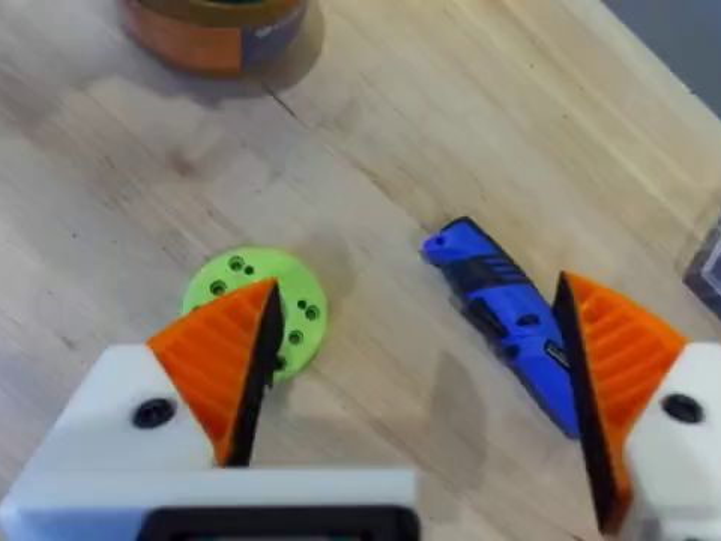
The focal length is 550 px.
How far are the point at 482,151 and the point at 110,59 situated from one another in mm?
281

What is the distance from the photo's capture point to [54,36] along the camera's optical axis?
38.6cm

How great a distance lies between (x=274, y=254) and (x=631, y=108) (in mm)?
370

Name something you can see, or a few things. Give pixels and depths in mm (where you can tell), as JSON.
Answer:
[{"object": "lime-green ring disc", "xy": [263, 266]}, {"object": "blue screwdriver", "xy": [509, 314], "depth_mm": 379}]

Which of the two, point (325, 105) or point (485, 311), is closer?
point (485, 311)

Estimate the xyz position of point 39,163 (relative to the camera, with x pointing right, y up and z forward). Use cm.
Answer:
(-20.0, 6.8, 36.5)

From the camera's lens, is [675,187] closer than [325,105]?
No

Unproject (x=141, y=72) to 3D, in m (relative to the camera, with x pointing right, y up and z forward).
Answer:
(-0.150, 0.137, 0.394)

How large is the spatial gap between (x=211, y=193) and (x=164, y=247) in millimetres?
48

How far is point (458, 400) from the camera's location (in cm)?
39.2

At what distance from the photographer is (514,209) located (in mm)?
441

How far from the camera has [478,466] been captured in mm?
384

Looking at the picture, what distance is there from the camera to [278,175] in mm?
400

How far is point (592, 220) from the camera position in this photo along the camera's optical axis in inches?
18.01

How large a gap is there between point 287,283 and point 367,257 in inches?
2.62

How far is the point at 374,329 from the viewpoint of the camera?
0.390m

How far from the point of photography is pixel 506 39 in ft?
1.586

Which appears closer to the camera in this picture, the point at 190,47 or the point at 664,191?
the point at 190,47
